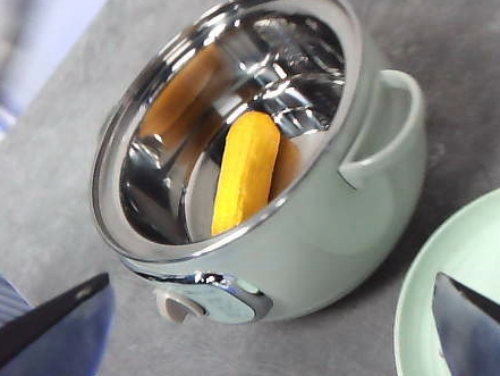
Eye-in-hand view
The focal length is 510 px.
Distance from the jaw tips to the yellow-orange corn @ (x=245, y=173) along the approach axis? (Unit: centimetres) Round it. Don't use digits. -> Twenty-five centimetres
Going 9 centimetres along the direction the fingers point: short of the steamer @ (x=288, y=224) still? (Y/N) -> Y
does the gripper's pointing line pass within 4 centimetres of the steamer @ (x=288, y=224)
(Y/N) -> N
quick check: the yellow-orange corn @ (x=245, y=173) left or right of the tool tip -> Left
